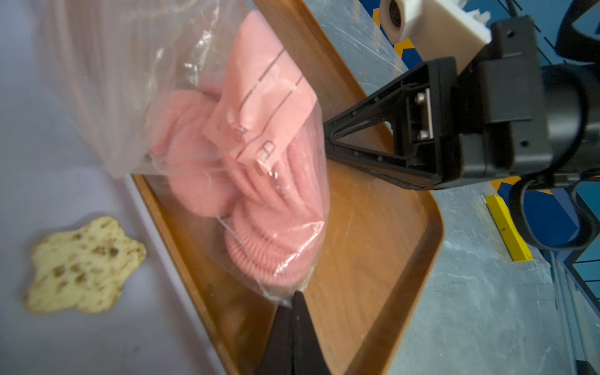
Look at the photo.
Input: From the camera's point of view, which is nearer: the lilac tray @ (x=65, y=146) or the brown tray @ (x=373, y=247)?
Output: the lilac tray
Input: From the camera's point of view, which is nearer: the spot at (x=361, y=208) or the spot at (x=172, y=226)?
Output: the spot at (x=172, y=226)
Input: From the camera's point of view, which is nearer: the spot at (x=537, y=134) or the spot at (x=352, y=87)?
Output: the spot at (x=537, y=134)
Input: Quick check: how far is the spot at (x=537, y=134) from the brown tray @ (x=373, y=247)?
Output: 4.0 inches
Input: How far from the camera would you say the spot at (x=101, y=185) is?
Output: 3.4 inches
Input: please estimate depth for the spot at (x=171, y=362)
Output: 3.1 inches
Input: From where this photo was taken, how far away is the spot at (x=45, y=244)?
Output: 2.7 inches
